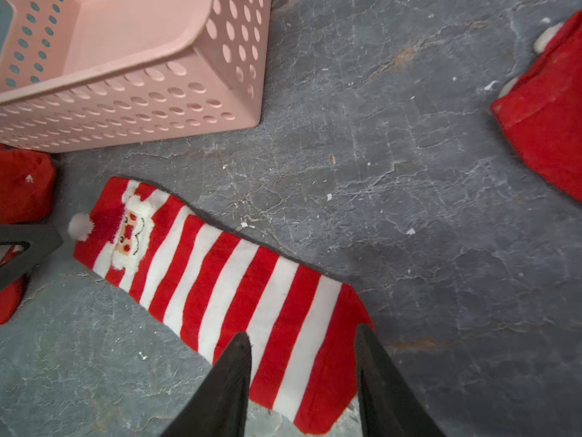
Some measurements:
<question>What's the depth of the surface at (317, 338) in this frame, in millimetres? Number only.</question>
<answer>146</answer>
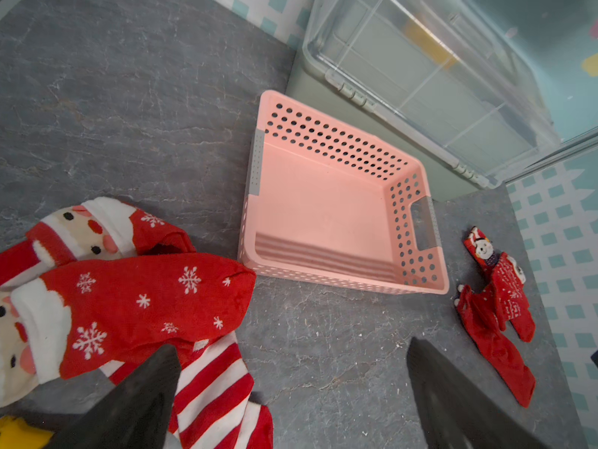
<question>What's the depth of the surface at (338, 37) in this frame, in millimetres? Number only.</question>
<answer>302</answer>
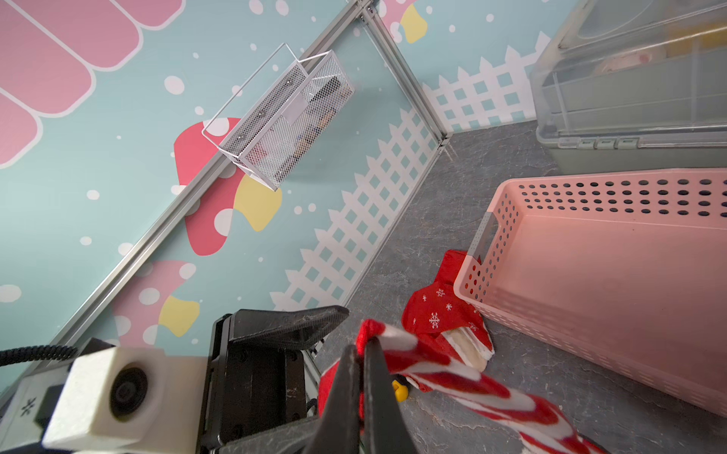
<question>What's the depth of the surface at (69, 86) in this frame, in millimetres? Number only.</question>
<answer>409</answer>
